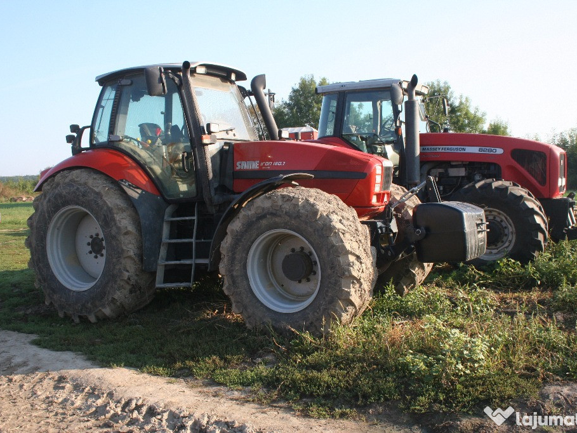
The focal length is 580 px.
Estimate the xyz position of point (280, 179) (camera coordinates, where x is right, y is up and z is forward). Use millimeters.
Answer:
(-68, 329, 5184)

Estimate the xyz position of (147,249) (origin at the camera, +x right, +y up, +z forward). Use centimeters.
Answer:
(-142, -34, 581)

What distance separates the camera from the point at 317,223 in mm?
4793

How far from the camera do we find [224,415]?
3739 millimetres

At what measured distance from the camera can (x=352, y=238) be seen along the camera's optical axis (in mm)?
4754

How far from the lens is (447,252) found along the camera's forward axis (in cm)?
506

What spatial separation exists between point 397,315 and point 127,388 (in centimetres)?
263

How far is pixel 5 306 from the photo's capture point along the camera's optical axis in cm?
686

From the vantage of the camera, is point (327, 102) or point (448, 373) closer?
point (448, 373)

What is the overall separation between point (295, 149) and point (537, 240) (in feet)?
12.8

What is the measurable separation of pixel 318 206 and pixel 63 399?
2.47 m

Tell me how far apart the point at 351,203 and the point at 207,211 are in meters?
1.57

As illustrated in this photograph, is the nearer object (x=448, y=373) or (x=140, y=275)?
(x=448, y=373)

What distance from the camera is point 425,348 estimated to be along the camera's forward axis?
4363 millimetres

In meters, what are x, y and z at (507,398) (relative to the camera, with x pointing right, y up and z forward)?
(1.40, -1.16, 3.68)

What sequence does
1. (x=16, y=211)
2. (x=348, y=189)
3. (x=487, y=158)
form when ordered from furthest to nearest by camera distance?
(x=16, y=211) → (x=487, y=158) → (x=348, y=189)

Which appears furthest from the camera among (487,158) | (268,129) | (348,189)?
(487,158)

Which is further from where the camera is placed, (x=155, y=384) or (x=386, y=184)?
(x=386, y=184)

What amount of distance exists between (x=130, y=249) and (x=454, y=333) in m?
3.20

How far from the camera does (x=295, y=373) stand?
4.19m

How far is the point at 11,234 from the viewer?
1585 centimetres

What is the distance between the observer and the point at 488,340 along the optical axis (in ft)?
14.2

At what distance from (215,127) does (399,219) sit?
211 cm
